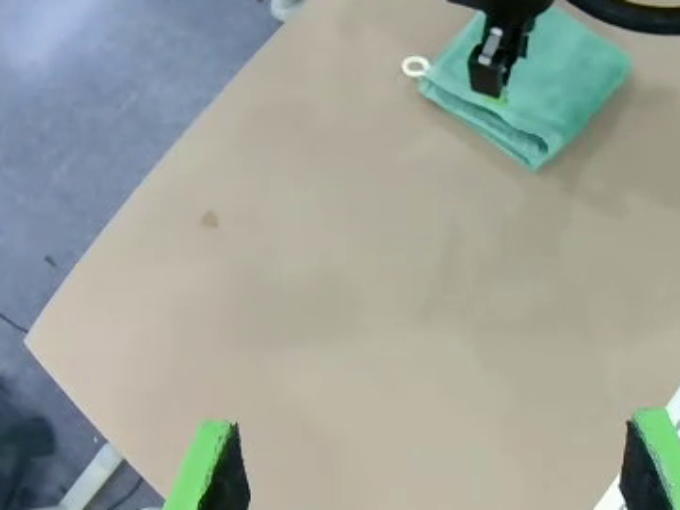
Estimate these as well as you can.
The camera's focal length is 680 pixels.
1. Straight-line distance, the spot at pixel [560, 40] to the spot at pixel [633, 332]? I need it in inches. Tell me briefly.
Roughly 13.3 in in a straight line.
2. Along the viewing direction, how far away is the spot at pixel [599, 127]? I need it in inches. Tell me briefly.
The depth is 27.1 in.
3. How far back from the lens is the spot at pixel [274, 160]? I need it in inches. Tell me briefly.
Somewhere near 29.6 in.
4. What's the straight distance from the spot at pixel [274, 160] over to the spot at pixel [513, 100]? I need it in inches. Tell me briefly.
~10.6 in
5. Give an estimate of the distance between the spot at pixel [599, 127] and the spot at pixel [360, 271]. I need it in inches. Tell me briefly.
approx 11.8 in
